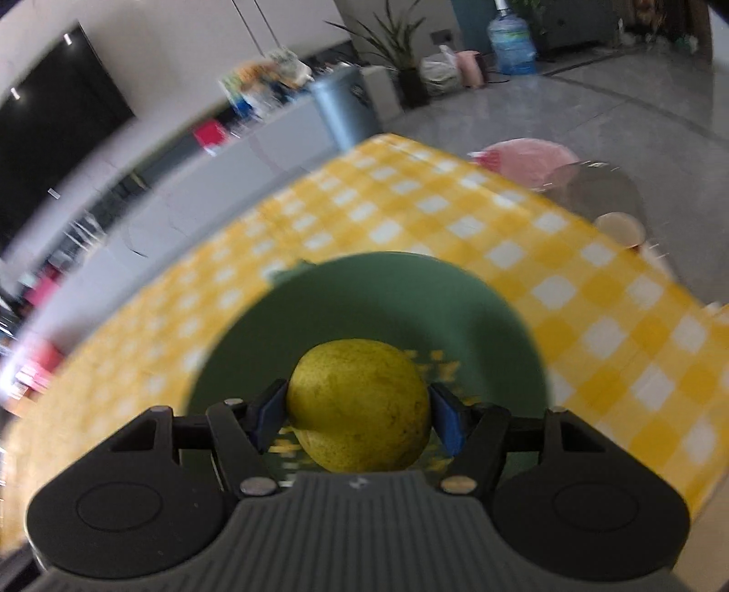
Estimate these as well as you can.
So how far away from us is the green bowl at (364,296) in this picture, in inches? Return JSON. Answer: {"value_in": 8.6}
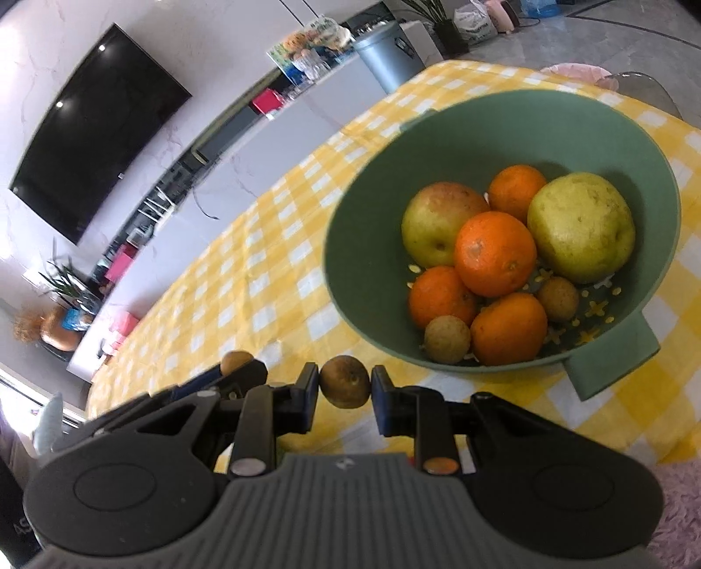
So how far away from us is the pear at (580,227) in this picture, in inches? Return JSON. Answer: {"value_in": 4.9}
